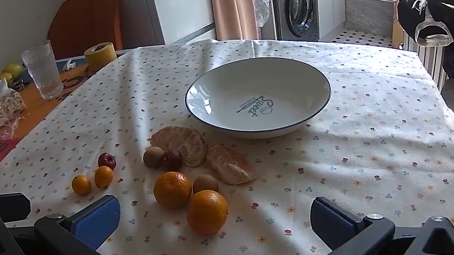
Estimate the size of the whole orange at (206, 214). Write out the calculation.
Actual size ≈ 4.3 cm
Opposite edges: (205, 234), (208, 189)
Size in pixels = √((208 - 205)² + (234 - 189)²) = 45 px
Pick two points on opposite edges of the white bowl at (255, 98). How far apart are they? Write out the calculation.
Actual size ≈ 20.1 cm
Opposite edges: (185, 98), (329, 98)
Size in pixels = 329 - 185 = 144 px
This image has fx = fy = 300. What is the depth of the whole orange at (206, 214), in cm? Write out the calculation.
Depth = focal length · actual size / size in pixels = 300 · 4.3 / 45 = 28.7 cm
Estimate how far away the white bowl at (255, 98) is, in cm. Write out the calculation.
Depth = focal length · actual size / size in pixels = 300 · 20.1 / 144 = 41.9 cm
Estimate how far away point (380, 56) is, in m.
0.524
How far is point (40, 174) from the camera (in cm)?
39.9
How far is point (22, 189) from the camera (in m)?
0.377
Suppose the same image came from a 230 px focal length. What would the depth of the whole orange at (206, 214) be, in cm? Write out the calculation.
Depth = focal length · actual size / size in pixels = 230 · 4.3 / 45 = 22.0 cm
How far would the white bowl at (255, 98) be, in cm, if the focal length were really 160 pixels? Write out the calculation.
Depth = focal length · actual size / size in pixels = 160 · 20.1 / 144 = 22.3 cm
